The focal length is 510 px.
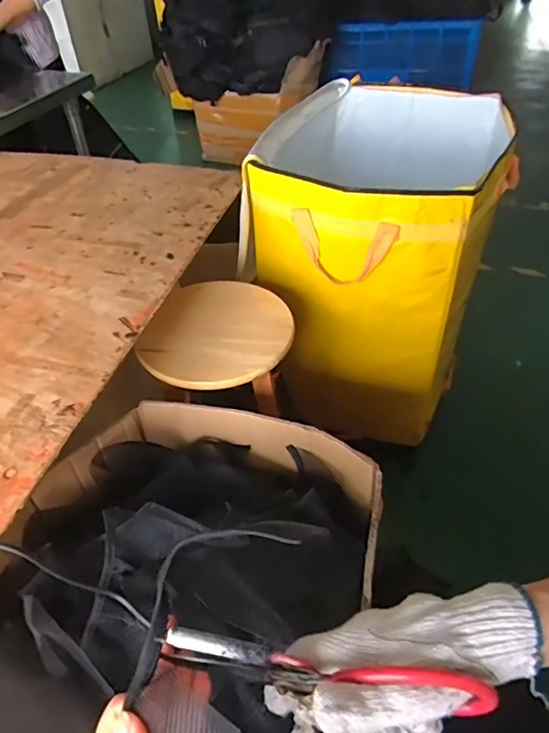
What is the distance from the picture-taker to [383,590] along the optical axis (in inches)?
45.03

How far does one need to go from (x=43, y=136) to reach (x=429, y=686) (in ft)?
5.978

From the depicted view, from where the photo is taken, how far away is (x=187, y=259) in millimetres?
844

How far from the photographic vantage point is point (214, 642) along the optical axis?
0.951ft

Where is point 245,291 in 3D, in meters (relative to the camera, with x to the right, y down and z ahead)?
(-0.056, -0.144, 0.977)

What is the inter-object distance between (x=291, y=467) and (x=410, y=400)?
574 mm

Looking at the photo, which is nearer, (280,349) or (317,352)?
(280,349)

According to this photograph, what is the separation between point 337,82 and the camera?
139.6 centimetres

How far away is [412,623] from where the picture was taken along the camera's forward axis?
0.308 meters

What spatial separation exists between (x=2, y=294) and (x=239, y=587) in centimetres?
55.4

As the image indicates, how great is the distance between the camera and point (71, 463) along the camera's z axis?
0.742 meters

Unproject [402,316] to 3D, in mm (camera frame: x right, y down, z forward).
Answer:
(273, -108, 1088)

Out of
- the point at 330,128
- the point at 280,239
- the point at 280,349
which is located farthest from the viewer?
the point at 330,128

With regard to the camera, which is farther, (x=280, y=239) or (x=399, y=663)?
(x=280, y=239)

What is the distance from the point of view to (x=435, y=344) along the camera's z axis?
1.114 m

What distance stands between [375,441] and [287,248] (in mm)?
599

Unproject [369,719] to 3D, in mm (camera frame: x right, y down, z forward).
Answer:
(51, 188, 271)

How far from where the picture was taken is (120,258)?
83.9 cm

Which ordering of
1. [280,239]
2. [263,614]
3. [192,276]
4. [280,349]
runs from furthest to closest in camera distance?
[192,276], [280,239], [280,349], [263,614]

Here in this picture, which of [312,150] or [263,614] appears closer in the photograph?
[263,614]

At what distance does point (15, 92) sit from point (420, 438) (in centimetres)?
165.9

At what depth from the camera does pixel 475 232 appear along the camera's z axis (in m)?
1.119

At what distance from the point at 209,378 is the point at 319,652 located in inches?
22.06
